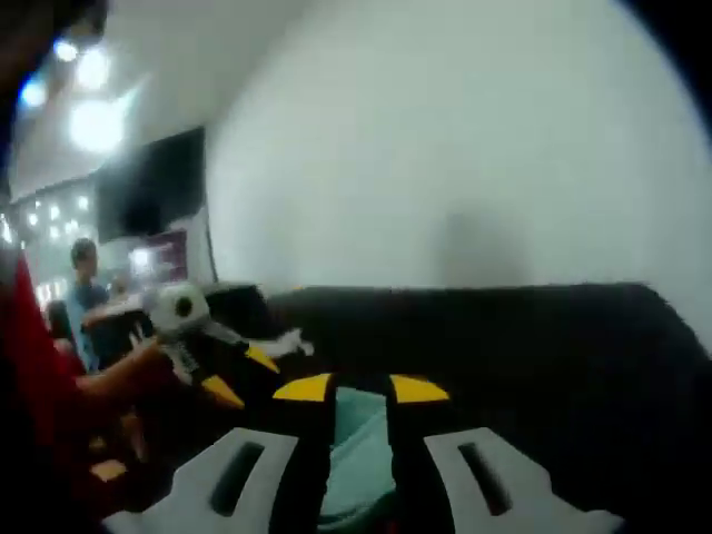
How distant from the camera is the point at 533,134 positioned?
0.367m

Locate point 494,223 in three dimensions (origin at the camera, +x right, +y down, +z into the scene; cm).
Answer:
(33.8, -11.3, 50.6)

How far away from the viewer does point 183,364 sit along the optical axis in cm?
19.0

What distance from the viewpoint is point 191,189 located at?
0.667 metres

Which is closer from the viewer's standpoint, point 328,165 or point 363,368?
point 363,368

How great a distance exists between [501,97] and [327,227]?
77.2cm

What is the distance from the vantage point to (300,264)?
3.709 ft

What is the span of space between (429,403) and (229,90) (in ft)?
7.240

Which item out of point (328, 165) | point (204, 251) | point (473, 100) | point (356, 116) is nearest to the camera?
point (473, 100)

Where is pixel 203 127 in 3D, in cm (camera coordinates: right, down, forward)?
(-59.6, -54.5, 63.6)

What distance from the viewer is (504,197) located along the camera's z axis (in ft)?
1.544

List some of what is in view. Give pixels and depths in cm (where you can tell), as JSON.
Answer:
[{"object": "dark screen", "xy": [150, 184]}, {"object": "worktop", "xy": [535, 357], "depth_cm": 20.6}, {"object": "plain white wall", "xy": [467, 156], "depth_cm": 50.5}, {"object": "small white scrap", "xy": [289, 343], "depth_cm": 38.6}, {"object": "teal dustpan", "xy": [362, 428], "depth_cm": 17.0}]

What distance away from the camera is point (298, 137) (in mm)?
921

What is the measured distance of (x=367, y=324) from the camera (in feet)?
1.493

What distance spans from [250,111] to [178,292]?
1.483 m

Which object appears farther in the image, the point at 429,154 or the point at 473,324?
the point at 429,154

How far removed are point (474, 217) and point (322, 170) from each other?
61.1 cm

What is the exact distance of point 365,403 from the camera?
20.8 centimetres
